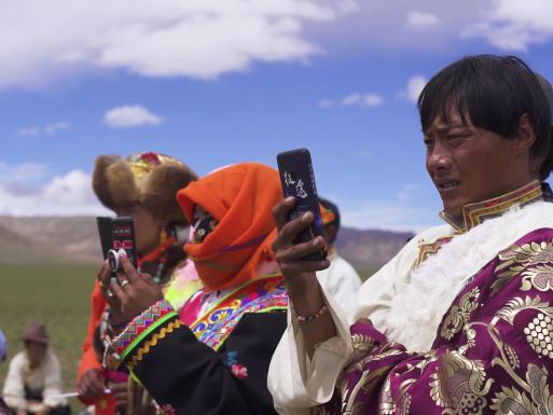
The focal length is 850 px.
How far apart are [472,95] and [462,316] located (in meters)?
0.60

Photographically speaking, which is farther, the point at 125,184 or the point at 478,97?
the point at 125,184

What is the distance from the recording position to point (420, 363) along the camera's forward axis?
2.09m

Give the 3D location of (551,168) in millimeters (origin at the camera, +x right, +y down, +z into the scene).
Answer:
(859, -121, 2693)

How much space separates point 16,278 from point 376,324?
63.6 meters

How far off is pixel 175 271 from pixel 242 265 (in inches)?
48.7

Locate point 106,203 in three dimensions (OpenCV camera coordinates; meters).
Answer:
(-1.01, -0.03, 5.03)

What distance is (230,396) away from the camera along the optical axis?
3.00 meters

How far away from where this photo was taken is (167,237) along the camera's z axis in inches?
200

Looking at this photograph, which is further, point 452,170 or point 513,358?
point 452,170

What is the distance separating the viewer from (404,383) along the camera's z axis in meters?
2.08

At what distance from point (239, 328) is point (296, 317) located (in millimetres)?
862

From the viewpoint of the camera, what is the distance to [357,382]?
2.25 m

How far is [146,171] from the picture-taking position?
16.3 ft

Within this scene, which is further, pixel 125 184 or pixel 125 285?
pixel 125 184

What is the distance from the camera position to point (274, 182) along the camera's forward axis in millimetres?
3523

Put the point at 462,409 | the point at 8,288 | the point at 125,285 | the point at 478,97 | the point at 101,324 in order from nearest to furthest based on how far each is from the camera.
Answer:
the point at 462,409 < the point at 478,97 < the point at 125,285 < the point at 101,324 < the point at 8,288

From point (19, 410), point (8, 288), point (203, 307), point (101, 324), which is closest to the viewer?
point (203, 307)

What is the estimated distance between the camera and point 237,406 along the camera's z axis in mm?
3017

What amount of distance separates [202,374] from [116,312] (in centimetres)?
43

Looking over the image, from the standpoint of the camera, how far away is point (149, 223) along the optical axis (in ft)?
16.3

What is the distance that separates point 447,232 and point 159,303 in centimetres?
107

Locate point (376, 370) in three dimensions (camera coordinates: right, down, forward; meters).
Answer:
(0.26, 0.42, 2.22)
